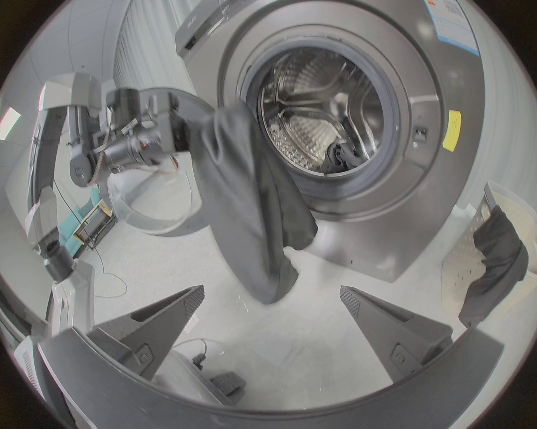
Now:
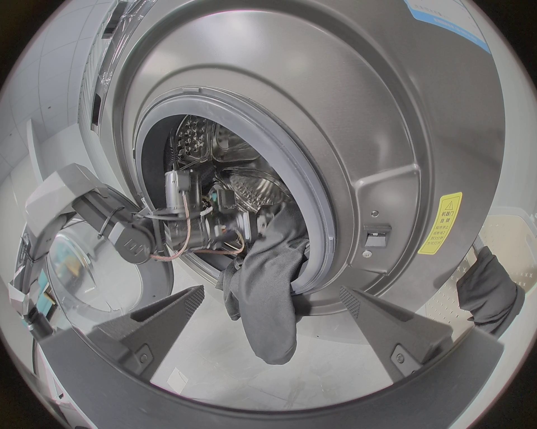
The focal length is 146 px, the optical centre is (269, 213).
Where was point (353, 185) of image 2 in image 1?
[409, 100]
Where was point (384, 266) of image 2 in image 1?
[425, 160]
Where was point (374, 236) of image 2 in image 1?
[419, 134]
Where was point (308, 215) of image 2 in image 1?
[386, 113]
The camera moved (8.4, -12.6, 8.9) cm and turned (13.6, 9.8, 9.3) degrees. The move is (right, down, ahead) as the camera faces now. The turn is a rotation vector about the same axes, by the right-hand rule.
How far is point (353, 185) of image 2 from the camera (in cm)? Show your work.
Match in image 1: (409, 100)
Lens distortion: too large to triangulate
Estimated depth ~ 8.9 cm
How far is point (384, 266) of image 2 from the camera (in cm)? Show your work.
Match in image 1: (425, 160)
Lens distortion: too large to triangulate
Estimated depth ~ 11.2 cm
